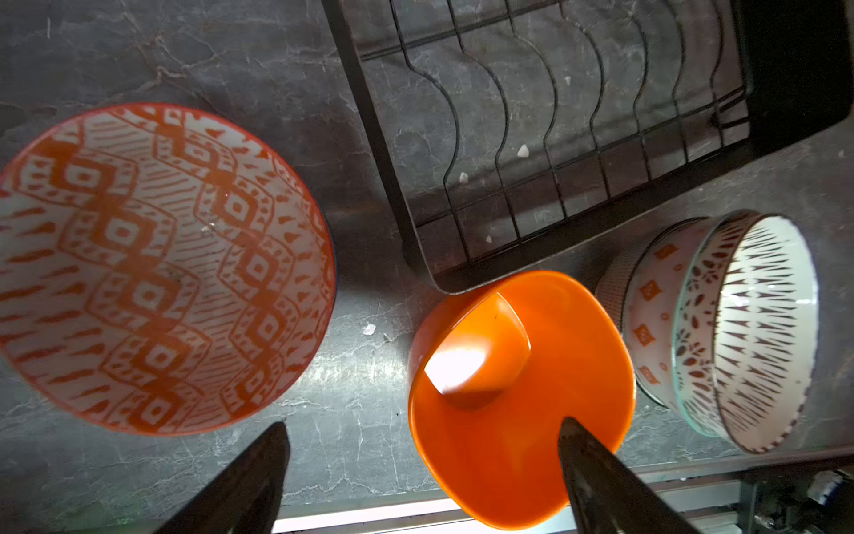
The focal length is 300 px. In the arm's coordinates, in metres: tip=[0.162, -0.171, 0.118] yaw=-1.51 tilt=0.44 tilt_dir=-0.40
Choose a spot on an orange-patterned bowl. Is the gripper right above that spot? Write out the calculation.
Orange-patterned bowl: at (167, 262)
Where the gripper would land: (385, 333)
Offset right in the image: about -0.110 m
Offset up in the image: about 0.049 m
Image right, in the arm's axes = (cos(yaw), sin(yaw)) = (cos(-1.51), sin(-1.51)) = (0.061, -0.998)
Image up, in the arm's axes = (-sin(yaw), cos(yaw)) = (0.998, 0.061)
Move = offset right * image right + offset up * image up = -0.110 * (0.061, -0.998) + 0.049 * (0.998, 0.061) = (0.042, 0.113) m
Goal = tip + move = (0.162, -0.171) + (0.042, 0.113) = (0.204, -0.058) m
Distance to move = sqrt(0.042^2 + 0.113^2) = 0.121 m
Lined up (within 0.02 m)? 0.121 >= 0.02, so no
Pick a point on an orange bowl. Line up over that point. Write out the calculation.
Orange bowl: at (487, 449)
Where the gripper would land: (385, 333)
Offset right in the image: about 0.059 m
Offset up in the image: about -0.063 m
Image right, in the arm's axes = (cos(yaw), sin(yaw)) = (cos(-1.51), sin(-1.51)) = (0.061, -0.998)
Image up, in the arm's axes = (-sin(yaw), cos(yaw)) = (0.998, 0.061)
Move = offset right * image right + offset up * image up = 0.059 * (0.061, -0.998) + (-0.063) * (0.998, 0.061) = (-0.059, -0.063) m
Goal = tip + move = (0.162, -0.171) + (-0.059, -0.063) = (0.103, -0.234) m
Distance to move = sqrt((-0.059)^2 + (-0.063)^2) = 0.086 m
Lined up to begin with (within 0.02 m)? 0.086 >= 0.02, so no
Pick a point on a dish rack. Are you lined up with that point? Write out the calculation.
Dish rack: at (556, 114)
Where the gripper would land: (385, 333)
Offset right in the image: about 0.122 m
Offset up in the image: about 0.142 m
Image right, in the arm's axes = (cos(yaw), sin(yaw)) = (cos(-1.51), sin(-1.51)) = (0.061, -0.998)
Image up, in the arm's axes = (-sin(yaw), cos(yaw)) = (0.998, 0.061)
Move = offset right * image right + offset up * image up = 0.122 * (0.061, -0.998) + 0.142 * (0.998, 0.061) = (0.149, -0.113) m
Goal = tip + move = (0.162, -0.171) + (0.149, -0.113) = (0.311, -0.284) m
Distance to move = sqrt(0.149^2 + (-0.113)^2) = 0.187 m
Lined up (within 0.02 m)? 0.187 >= 0.02, so no
